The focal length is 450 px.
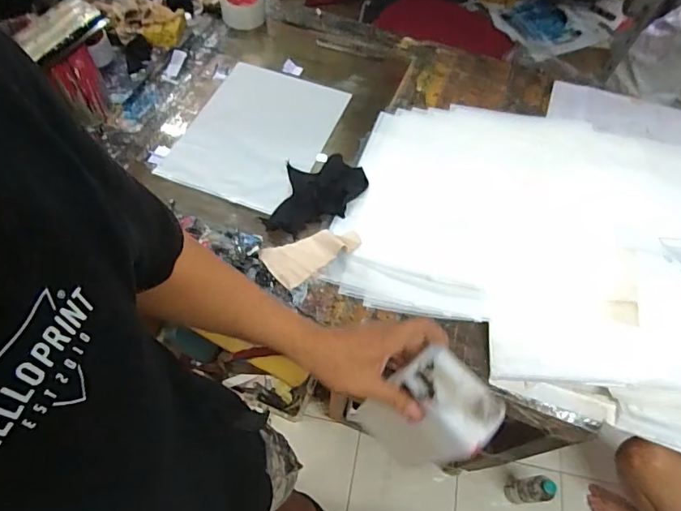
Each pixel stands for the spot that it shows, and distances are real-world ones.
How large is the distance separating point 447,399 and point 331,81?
794mm

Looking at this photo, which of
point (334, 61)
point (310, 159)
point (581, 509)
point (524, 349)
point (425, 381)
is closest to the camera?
point (425, 381)

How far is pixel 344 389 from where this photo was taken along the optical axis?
0.462m

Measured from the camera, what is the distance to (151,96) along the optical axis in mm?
959

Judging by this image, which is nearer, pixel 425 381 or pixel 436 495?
pixel 425 381

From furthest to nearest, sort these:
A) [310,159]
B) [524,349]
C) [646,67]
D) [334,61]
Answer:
[646,67] > [334,61] > [310,159] > [524,349]

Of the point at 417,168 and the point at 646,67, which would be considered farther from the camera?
the point at 646,67

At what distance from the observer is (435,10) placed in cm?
148.4

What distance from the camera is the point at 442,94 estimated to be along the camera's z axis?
40.05 inches

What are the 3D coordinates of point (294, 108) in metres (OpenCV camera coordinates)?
(-0.100, -0.317, 0.976)

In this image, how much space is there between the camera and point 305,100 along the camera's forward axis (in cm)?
98.5

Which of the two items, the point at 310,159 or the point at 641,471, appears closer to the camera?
the point at 310,159

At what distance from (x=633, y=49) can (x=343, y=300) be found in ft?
6.958

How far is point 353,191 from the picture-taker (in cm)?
82.1

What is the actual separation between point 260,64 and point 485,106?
20.31 inches

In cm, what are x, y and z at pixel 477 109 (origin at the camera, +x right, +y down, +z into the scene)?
(29.4, -31.7, 99.1)

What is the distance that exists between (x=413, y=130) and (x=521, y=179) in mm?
239

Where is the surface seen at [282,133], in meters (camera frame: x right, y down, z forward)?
(-0.122, -0.254, 0.943)

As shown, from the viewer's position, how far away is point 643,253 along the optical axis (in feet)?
2.338

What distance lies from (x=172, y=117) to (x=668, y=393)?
0.985m

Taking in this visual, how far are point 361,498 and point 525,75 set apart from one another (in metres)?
1.224

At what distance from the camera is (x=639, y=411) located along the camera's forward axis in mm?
651

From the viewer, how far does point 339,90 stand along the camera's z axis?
1.002 metres
